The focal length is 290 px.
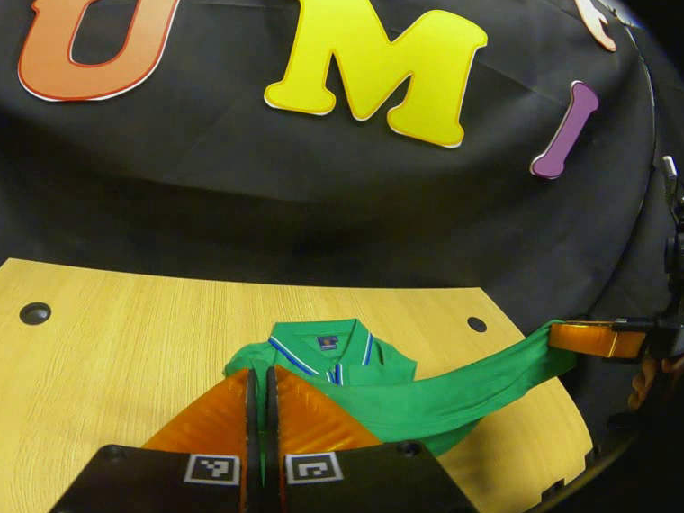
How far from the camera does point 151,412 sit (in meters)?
0.215

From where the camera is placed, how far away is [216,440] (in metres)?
0.071

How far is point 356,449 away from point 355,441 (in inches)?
0.49

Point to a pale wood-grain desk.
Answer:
(66,376)

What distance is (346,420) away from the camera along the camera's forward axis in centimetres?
9.5

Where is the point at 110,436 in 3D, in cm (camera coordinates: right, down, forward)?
(-20.9, 21.4, 16.2)

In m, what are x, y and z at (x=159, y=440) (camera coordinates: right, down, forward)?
(-0.054, 0.071, 0.063)

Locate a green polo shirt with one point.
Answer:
[340, 359]

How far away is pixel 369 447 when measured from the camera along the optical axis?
7.1 centimetres

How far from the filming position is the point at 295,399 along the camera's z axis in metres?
0.111

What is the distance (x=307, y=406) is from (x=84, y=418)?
0.276m

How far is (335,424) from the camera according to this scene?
3.63 inches

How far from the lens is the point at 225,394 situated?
10.5cm

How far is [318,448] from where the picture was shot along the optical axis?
7.6 cm
